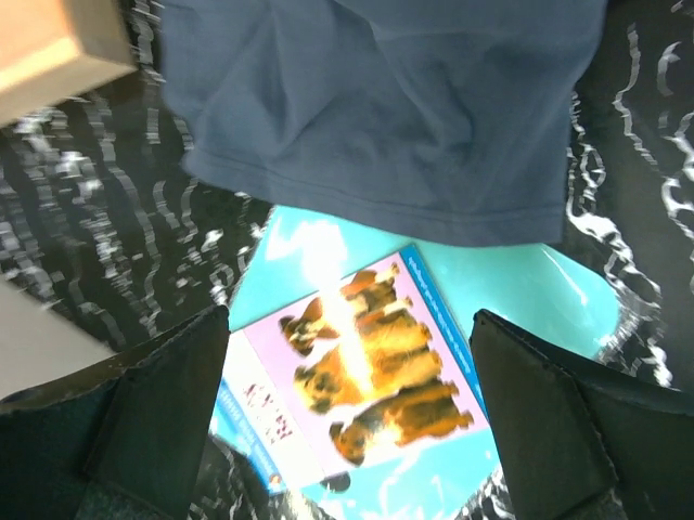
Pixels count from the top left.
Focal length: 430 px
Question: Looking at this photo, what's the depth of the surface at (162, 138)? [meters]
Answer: around 0.346 m

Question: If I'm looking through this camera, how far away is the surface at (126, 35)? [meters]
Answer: around 0.332 m

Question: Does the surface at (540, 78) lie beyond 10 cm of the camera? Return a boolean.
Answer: true

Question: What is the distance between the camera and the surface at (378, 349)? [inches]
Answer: around 13.1 in

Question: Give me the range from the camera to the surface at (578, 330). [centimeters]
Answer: around 29.2 cm

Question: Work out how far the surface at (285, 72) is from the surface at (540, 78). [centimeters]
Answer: around 15.6 cm

